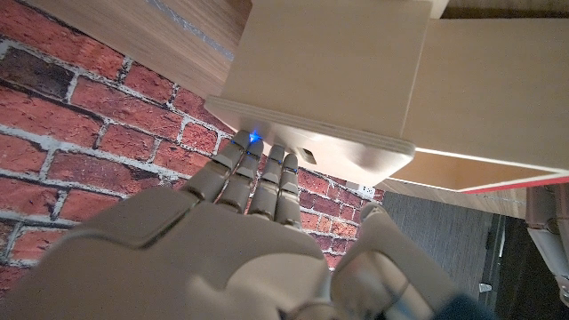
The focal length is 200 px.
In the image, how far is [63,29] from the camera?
1.131ft

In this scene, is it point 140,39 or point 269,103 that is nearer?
point 269,103

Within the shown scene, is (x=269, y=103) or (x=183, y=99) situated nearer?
(x=269, y=103)

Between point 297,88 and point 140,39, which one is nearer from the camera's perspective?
point 297,88

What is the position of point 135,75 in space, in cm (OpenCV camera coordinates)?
(-31.8, -18.1, 43.0)

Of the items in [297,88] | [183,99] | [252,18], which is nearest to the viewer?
[297,88]

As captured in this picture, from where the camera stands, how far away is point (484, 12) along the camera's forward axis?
4.93 inches

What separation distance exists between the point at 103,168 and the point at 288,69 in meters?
0.49

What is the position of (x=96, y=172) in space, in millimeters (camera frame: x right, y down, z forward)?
(-388, 16, 414)

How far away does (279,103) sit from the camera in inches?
4.56

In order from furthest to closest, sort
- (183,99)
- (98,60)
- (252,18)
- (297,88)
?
(183,99)
(98,60)
(252,18)
(297,88)

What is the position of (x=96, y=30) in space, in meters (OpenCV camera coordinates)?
(-0.269, -0.181, 0.287)

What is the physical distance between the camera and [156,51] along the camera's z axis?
28.8 cm

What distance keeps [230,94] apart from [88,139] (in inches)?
17.81

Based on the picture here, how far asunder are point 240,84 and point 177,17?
155 mm

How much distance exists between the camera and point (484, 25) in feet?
0.41

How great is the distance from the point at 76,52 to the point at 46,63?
0.156ft

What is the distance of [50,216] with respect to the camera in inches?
15.00

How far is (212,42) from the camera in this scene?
23.2 centimetres

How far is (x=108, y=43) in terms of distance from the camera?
30.9 centimetres

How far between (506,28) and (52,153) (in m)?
0.63

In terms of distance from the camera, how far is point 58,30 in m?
0.34

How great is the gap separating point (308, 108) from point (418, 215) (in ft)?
6.91
